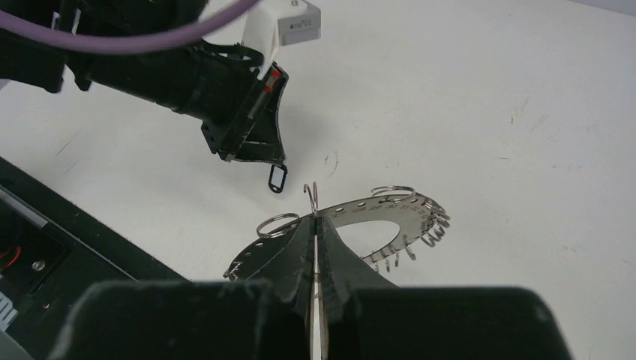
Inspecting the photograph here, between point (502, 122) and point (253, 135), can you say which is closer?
point (253, 135)

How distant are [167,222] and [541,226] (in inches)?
19.43

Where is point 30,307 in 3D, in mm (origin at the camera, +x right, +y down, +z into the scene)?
(-369, 160, 411)

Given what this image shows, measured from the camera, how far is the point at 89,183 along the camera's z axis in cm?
48.4

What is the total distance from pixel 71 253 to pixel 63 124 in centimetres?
23.3

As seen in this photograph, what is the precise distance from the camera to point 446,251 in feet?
1.322

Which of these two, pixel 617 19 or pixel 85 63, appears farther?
pixel 617 19

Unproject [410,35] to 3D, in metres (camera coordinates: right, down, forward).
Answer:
(0.158, -0.253, 0.555)

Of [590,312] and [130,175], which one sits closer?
[590,312]

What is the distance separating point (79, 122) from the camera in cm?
53.4

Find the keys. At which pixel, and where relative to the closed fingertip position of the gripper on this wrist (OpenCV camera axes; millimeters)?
[277, 179], offset (-58, -22, 309)

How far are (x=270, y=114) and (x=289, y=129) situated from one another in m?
0.173

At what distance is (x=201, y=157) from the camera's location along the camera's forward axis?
48.6 centimetres

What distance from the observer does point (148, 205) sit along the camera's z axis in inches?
18.07

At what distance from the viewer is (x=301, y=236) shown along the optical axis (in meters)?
0.114

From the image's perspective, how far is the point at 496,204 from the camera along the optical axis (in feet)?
1.386

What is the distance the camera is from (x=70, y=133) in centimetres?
52.7

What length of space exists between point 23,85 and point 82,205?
0.304 meters
